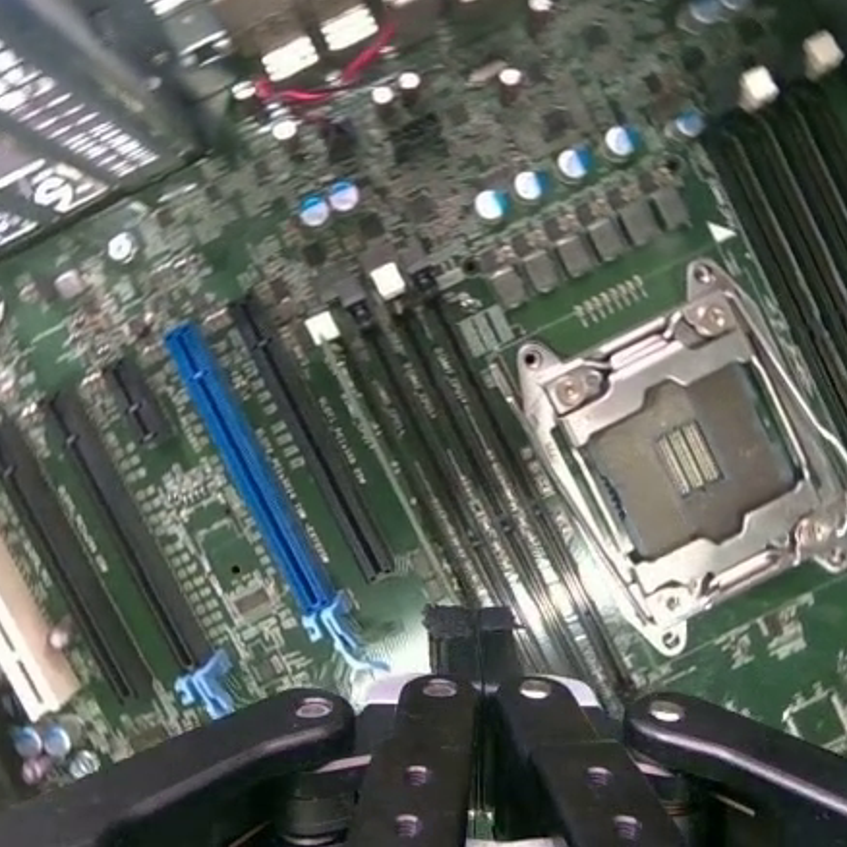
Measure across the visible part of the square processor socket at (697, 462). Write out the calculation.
Real size ≈ 8.3 cm
Edge pixels: (631, 330), (756, 580)
Size in pixels = sqrt((756 - 631)^2 + (580 - 330)^2) = 280 px
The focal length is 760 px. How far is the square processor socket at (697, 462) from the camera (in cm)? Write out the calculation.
Depth = focal length * real size / size in pixels = 760 * 8.3 / 280 = 22.5 cm
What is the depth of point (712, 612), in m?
0.23
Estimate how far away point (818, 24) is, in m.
0.22
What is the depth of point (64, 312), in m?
0.22
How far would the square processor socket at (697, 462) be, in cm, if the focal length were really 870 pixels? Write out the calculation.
Depth = focal length * real size / size in pixels = 870 * 8.3 / 280 = 25.8 cm
